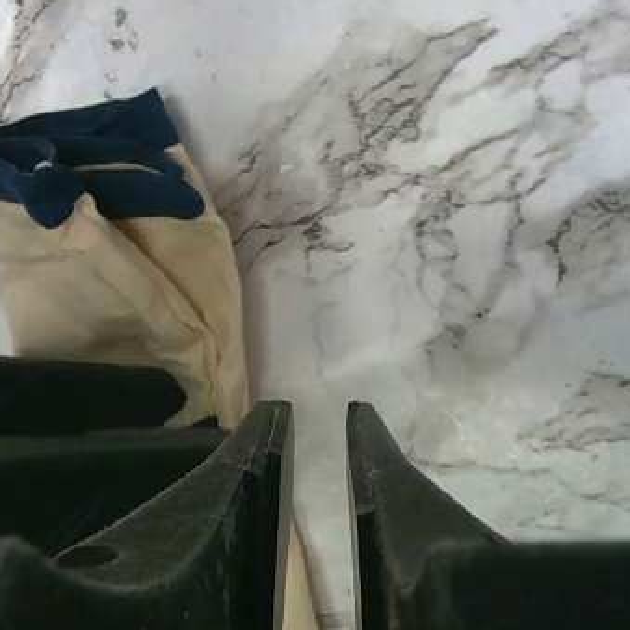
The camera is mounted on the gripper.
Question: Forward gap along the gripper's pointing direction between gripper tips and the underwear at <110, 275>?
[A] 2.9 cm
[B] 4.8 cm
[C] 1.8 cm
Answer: B

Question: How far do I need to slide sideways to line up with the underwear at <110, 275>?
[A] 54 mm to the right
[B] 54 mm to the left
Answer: B

